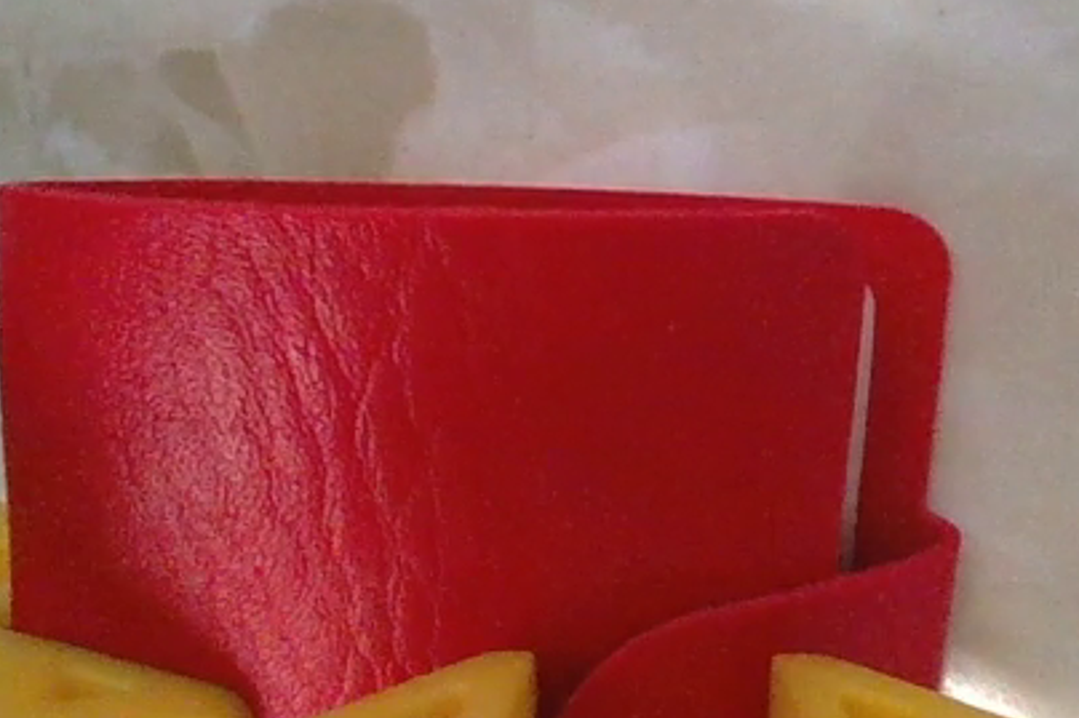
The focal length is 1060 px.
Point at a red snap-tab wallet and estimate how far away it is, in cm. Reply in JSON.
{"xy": [348, 439], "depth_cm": 8.9}
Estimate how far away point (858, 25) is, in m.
0.097
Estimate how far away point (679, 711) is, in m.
0.089
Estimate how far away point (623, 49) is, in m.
0.106
